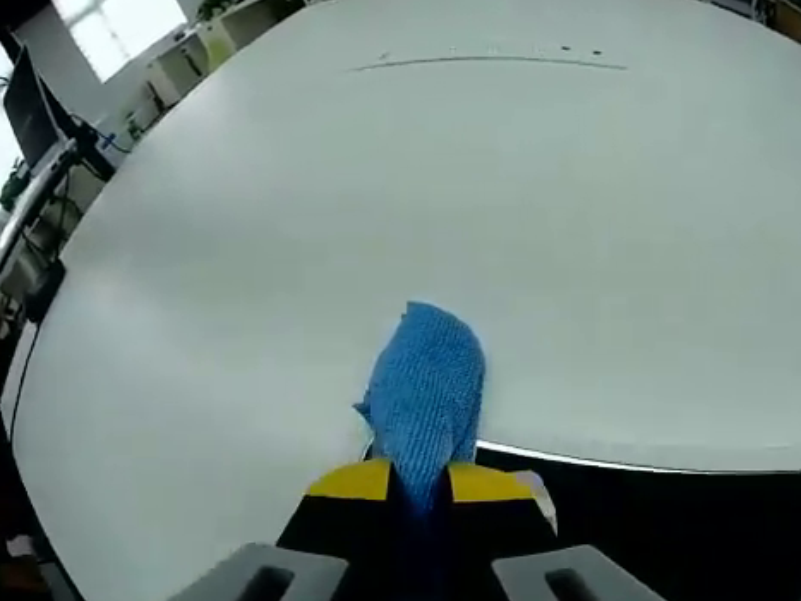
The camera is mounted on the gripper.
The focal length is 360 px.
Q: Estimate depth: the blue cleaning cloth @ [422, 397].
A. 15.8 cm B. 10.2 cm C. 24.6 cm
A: B.
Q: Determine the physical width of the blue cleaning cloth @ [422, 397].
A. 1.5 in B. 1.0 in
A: A.
